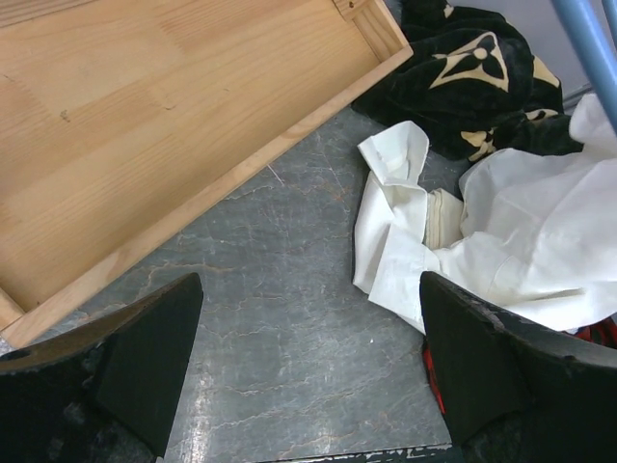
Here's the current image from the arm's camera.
The nearer to the camera, of the spot at [197, 440] and the spot at [366, 169], is the spot at [197, 440].
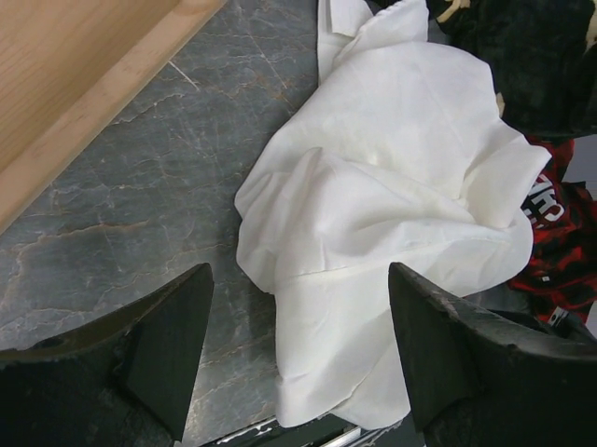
The nearer to the camera, of the spot at [461, 283] and the spot at [161, 164], is the spot at [161, 164].
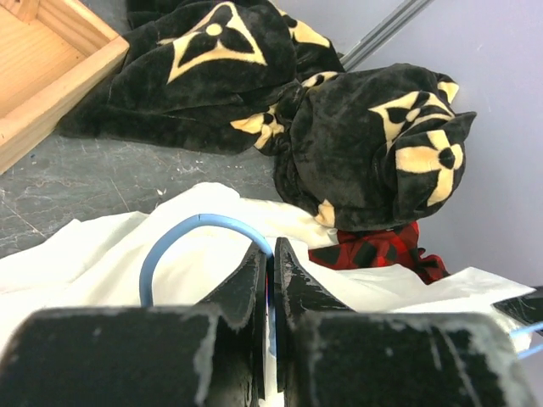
The nearer to the camera, of the spot at [242, 141] and the spot at [512, 147], is the spot at [242, 141].
